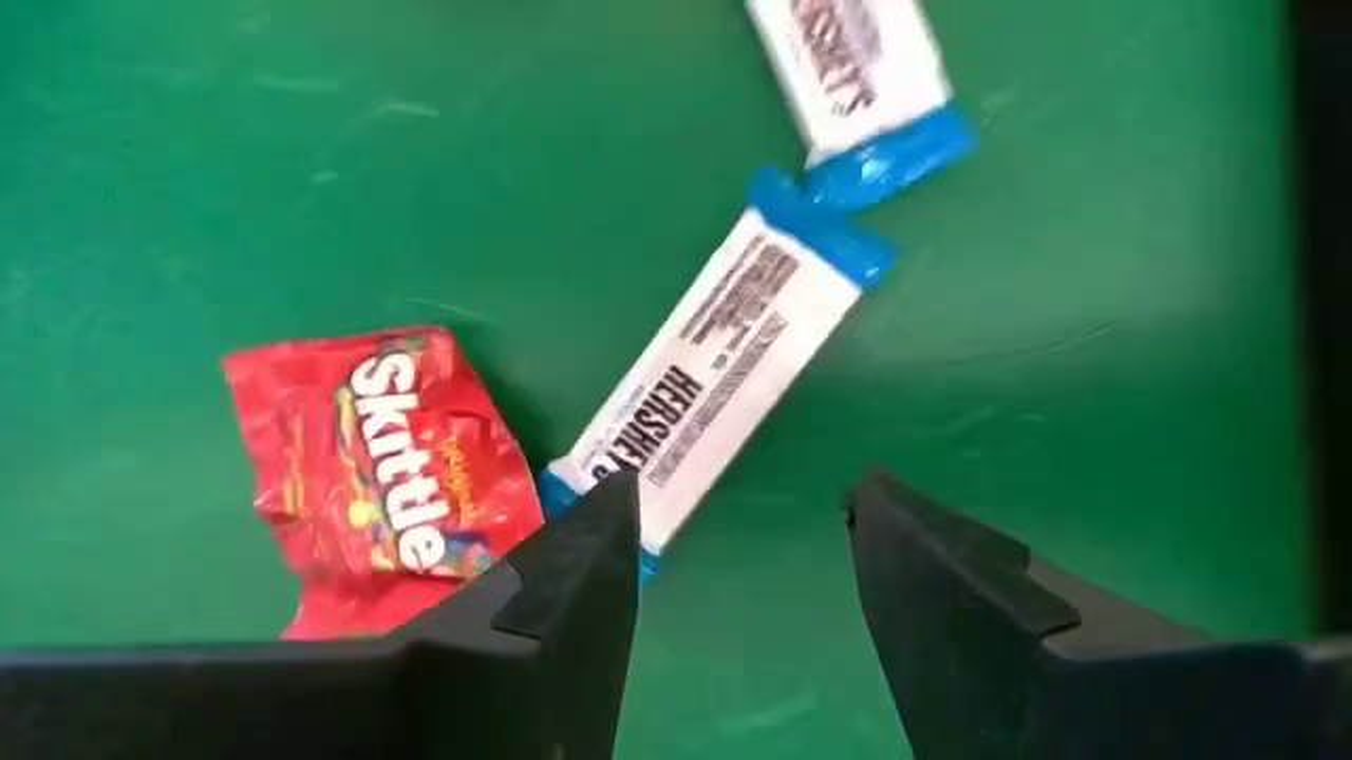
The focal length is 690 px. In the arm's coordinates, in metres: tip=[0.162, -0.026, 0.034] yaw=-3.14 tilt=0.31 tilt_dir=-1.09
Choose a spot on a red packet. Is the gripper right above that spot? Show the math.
Red packet: at (383, 476)
Going straight down, the gripper lands at: (762, 448)
Gap right in the image ~ -0.081 m
Gap up in the image ~ -0.006 m
Image right, in the arm's axes = (cos(yaw), sin(yaw)) = (cos(-3.14), sin(-3.14)) = (-1.000, -0.002)
Image up, in the arm's axes = (-sin(yaw), cos(yaw)) = (0.002, -1.000)
Move = gap right * image right + gap up * image up = -0.081 * (-1.000, -0.002) + (-0.006) * (0.002, -1.000) = (0.081, 0.006) m
New position = tip + move = (0.162, -0.026) + (0.081, 0.006) = (0.243, -0.020) m
Length of the move = sqrt(0.081**2 + 0.006**2) = 0.081 m
Lined up (within 0.02 m)? 0.081 >= 0.02, so no
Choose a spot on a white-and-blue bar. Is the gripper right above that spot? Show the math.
White-and-blue bar: at (719, 349)
Going straight down, the gripper lands at: (762, 448)
Gap right in the image ~ -0.009 m
Gap up in the image ~ 0.022 m
Image right, in the arm's axes = (cos(yaw), sin(yaw)) = (cos(-3.14), sin(-3.14)) = (-1.000, -0.002)
Image up, in the arm's axes = (-sin(yaw), cos(yaw)) = (0.002, -1.000)
Move = gap right * image right + gap up * image up = -0.009 * (-1.000, -0.002) + 0.022 * (0.002, -1.000) = (0.009, -0.022) m
New position = tip + move = (0.162, -0.026) + (0.009, -0.022) = (0.171, -0.048) m
Length of the move = sqrt(0.009**2 + (-0.022)**2) = 0.024 m
Lined up (within 0.02 m)? 0.024 >= 0.02, so no
